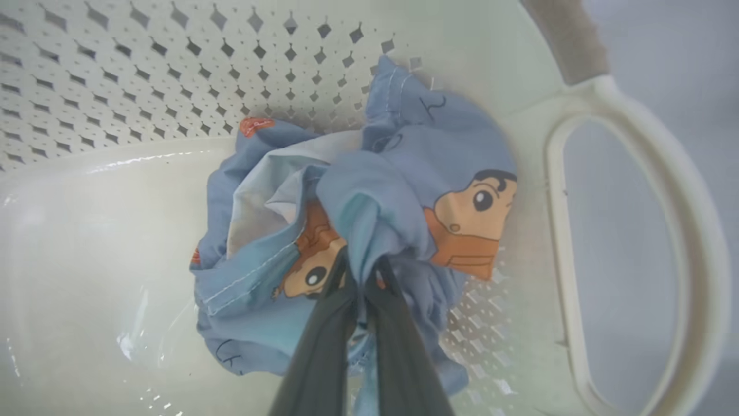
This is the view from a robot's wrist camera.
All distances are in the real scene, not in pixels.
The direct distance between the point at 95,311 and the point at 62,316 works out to 1.6 centimetres.
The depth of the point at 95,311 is 16.5 centimetres.
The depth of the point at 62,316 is 15.5 centimetres.
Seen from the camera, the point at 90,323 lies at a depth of 16.4 centimetres.
